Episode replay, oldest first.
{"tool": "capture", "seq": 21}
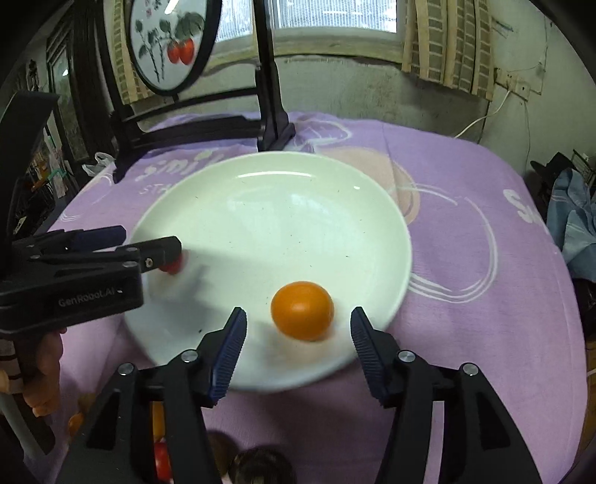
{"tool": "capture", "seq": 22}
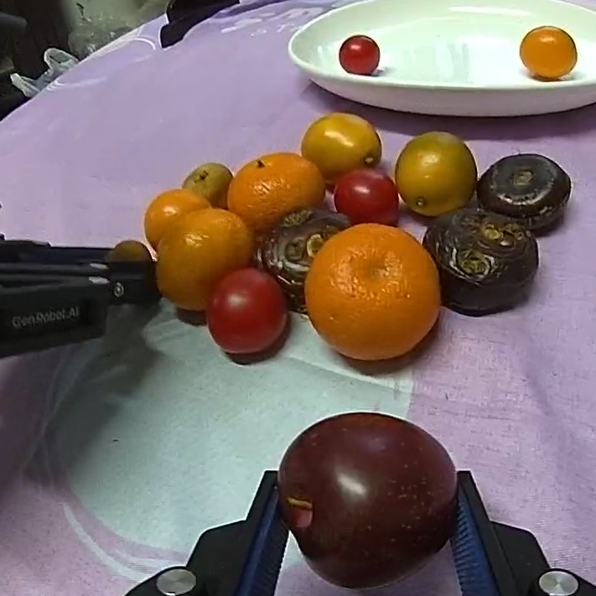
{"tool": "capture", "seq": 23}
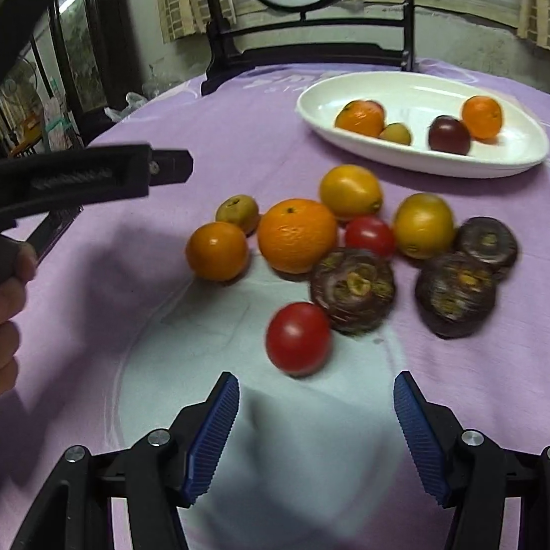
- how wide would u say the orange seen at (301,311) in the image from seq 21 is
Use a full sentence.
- To grasp the orange seen at (301,311) in the image from seq 21, the gripper must open about 3.9cm.
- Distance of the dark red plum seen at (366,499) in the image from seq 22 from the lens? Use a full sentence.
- The dark red plum seen at (366,499) in the image from seq 22 sits 9.7cm from the camera.
